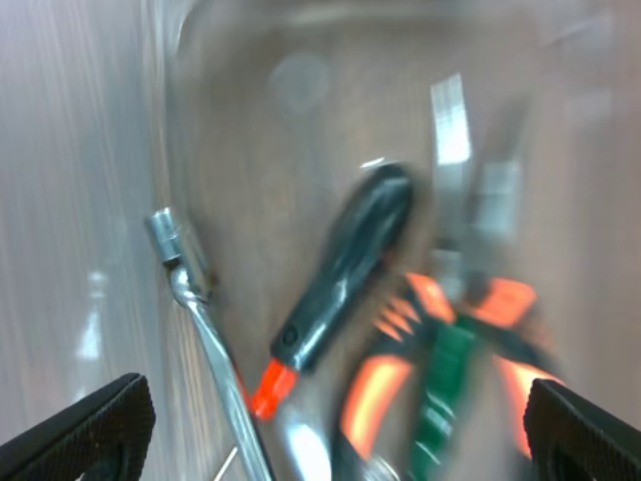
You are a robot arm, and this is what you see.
depth from camera for the surface at x=90, y=250
Tell me briefly.
Roughly 17.2 cm.
What's the depth of the surface at x=369, y=215 in this frame? Tell me briefly.
Roughly 16.5 cm.
How far does the camera sit from the surface at x=171, y=64? Tell me briefly.
Around 16.6 cm.
Estimate how far the surface at x=171, y=64 lies from the surface at x=358, y=329 in the physical scene. Tell me briefly.
It's about 12.6 cm.
In this picture, how far from the camera is the surface at x=24, y=314? Tell me briefly.
The camera is 17.4 cm from the surface at x=24, y=314.
